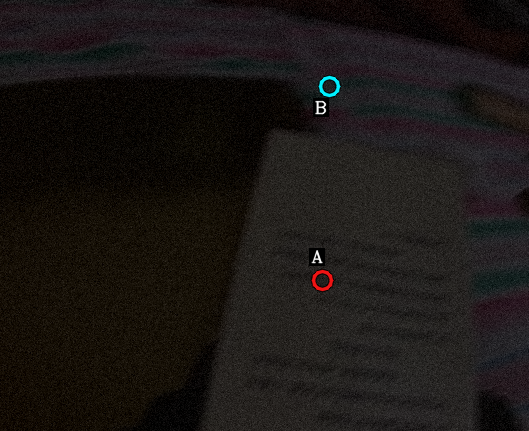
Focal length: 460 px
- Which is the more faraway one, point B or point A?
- Point B
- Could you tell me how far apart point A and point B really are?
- 0.327m
